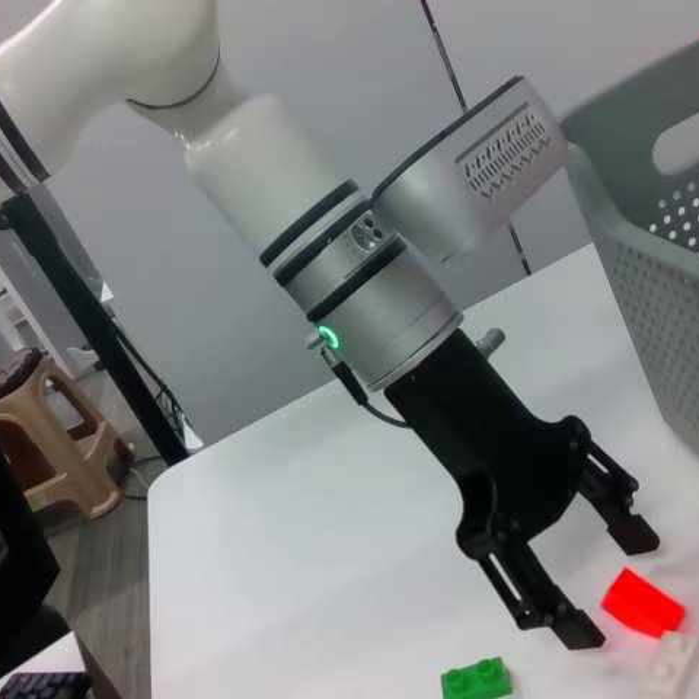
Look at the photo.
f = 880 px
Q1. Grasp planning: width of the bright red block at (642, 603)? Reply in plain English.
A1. The bright red block at (642, 603) has a width of 2.3 centimeters.

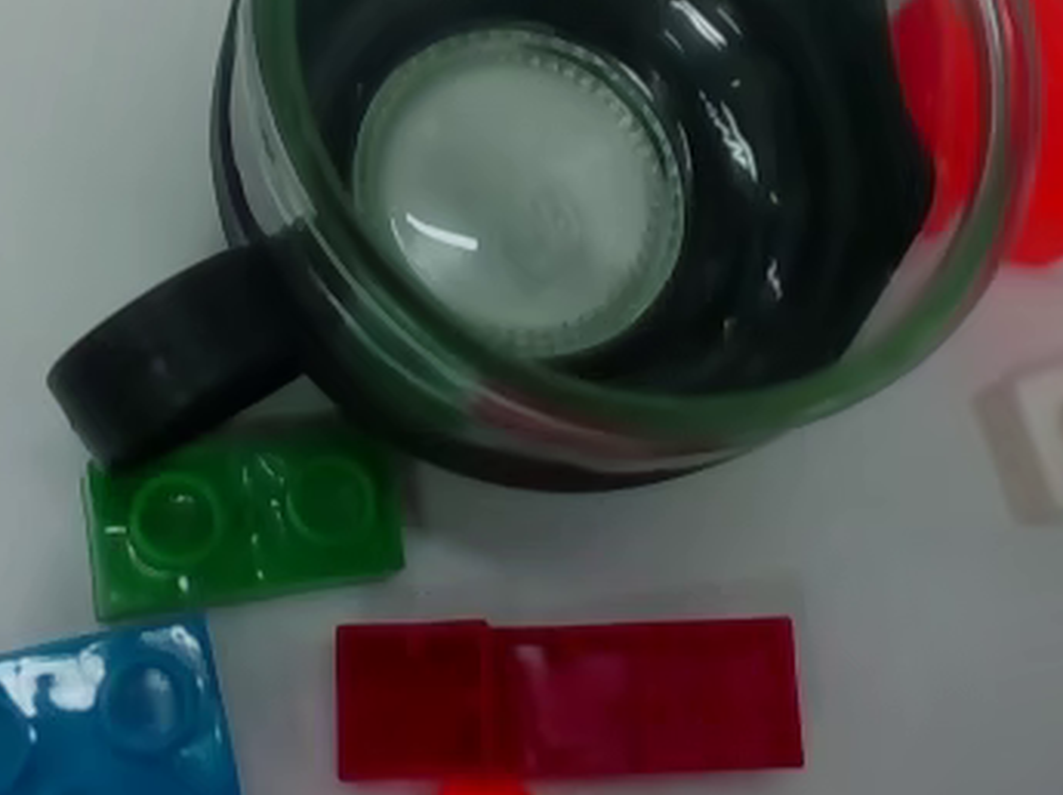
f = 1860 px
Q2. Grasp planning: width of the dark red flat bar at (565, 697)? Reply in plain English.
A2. The dark red flat bar at (565, 697) has a width of 1.6 centimeters.

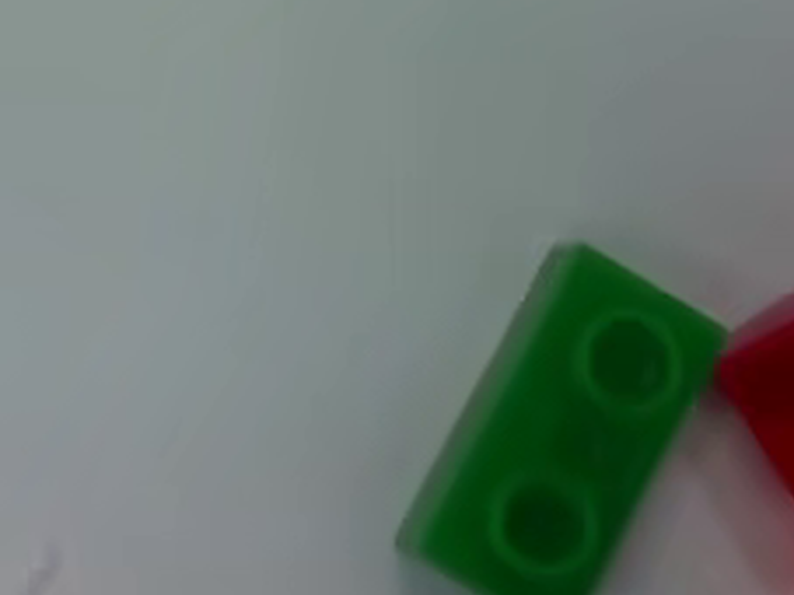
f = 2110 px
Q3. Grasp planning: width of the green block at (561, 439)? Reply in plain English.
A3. The green block at (561, 439) has a width of 1.7 centimeters.

